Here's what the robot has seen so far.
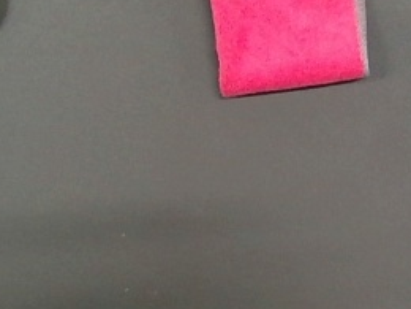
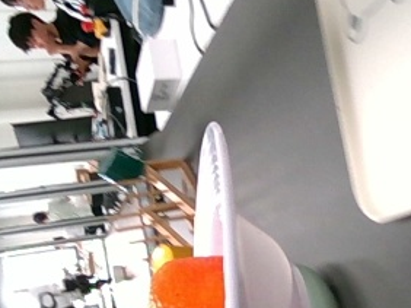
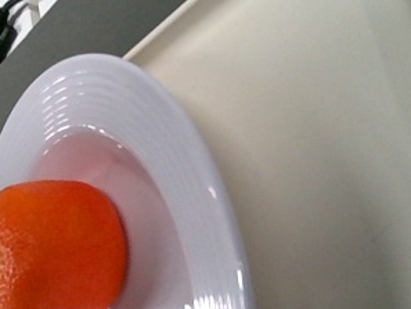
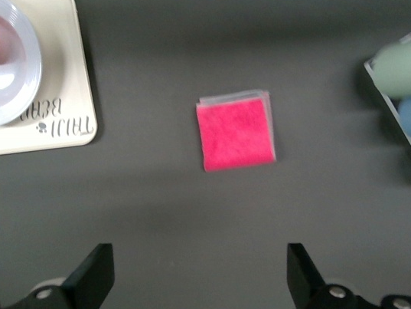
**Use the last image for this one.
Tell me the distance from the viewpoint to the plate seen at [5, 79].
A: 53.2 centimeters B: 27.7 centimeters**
A: 53.2 centimeters

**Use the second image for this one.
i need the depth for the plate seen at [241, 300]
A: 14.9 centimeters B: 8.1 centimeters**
A: 14.9 centimeters

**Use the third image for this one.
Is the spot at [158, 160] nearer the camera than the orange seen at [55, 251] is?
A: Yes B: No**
A: Yes

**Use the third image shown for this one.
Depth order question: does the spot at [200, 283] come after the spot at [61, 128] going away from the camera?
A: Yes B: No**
B: No

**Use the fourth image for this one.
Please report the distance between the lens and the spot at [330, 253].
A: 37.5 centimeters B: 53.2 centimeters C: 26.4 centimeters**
B: 53.2 centimeters

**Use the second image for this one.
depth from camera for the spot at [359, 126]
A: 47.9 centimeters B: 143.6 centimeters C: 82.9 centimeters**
A: 47.9 centimeters

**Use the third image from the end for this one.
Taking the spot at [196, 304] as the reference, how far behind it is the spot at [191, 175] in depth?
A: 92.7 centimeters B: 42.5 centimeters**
A: 92.7 centimeters

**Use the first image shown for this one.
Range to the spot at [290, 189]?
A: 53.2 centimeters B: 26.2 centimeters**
A: 53.2 centimeters

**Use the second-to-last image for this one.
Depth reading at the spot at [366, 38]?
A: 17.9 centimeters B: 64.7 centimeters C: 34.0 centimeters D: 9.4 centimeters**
A: 17.9 centimeters

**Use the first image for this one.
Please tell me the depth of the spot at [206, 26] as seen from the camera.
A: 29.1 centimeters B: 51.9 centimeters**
B: 51.9 centimeters

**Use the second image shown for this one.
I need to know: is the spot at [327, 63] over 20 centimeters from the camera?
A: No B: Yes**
B: Yes

